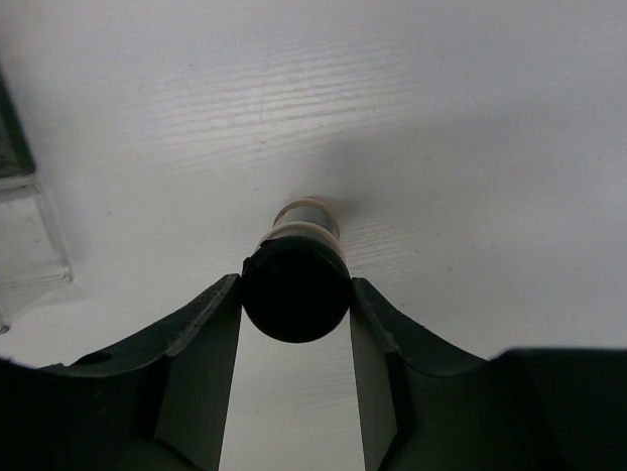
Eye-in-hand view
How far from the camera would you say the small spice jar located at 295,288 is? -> approximately 144 mm
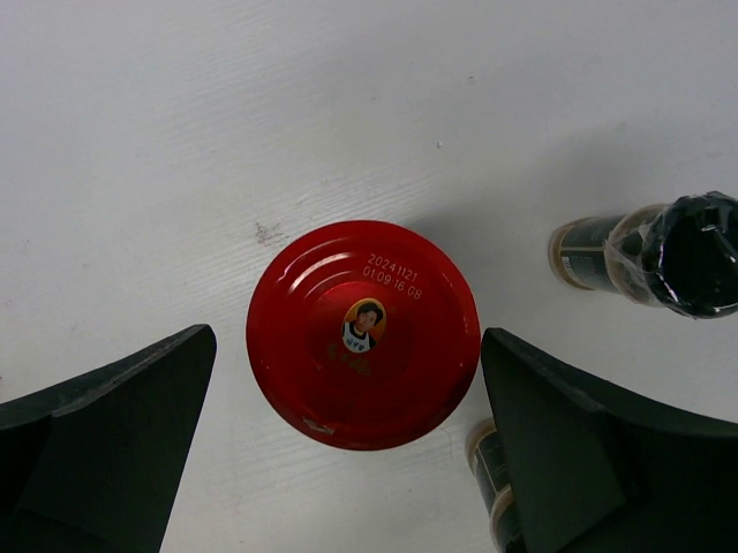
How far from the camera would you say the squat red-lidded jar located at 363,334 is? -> approximately 122 mm
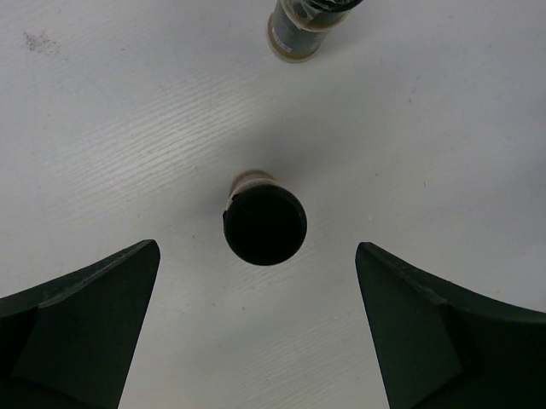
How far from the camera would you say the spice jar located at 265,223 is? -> approximately 159 mm
